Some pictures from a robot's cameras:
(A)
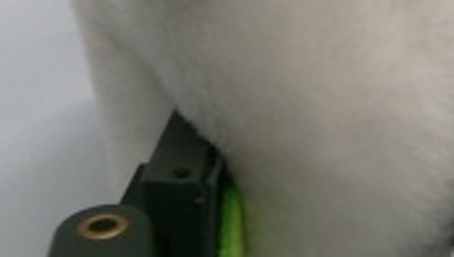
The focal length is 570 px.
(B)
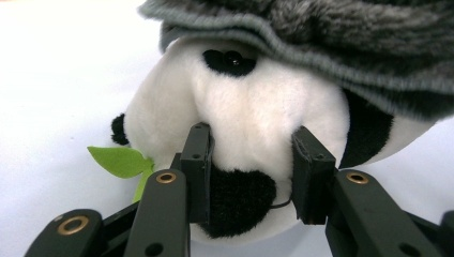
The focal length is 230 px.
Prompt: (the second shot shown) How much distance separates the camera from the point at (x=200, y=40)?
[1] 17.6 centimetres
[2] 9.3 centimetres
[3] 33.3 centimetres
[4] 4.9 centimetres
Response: 2

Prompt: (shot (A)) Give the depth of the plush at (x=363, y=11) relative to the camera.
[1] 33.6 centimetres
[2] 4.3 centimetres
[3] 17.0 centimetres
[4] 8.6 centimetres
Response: 4

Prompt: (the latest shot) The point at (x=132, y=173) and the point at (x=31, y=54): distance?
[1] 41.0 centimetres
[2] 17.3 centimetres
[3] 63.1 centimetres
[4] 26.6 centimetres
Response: 2

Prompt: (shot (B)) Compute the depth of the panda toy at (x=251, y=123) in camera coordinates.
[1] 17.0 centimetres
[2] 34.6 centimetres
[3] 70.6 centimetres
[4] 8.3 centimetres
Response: 4

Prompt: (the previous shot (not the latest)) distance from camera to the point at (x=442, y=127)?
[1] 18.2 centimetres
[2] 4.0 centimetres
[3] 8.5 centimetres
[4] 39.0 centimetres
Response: 3

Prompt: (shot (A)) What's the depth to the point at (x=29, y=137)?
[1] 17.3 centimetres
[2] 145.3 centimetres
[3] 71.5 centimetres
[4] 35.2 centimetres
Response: 1

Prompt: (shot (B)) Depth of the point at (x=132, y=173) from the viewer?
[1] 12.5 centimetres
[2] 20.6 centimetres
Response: 1

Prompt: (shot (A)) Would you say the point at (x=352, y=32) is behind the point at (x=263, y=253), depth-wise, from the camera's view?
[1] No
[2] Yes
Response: 1

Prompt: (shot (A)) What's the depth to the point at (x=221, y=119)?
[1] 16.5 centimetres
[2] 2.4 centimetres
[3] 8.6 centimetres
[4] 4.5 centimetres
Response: 3

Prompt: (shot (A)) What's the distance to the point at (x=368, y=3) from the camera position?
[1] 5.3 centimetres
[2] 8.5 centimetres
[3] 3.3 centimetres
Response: 2

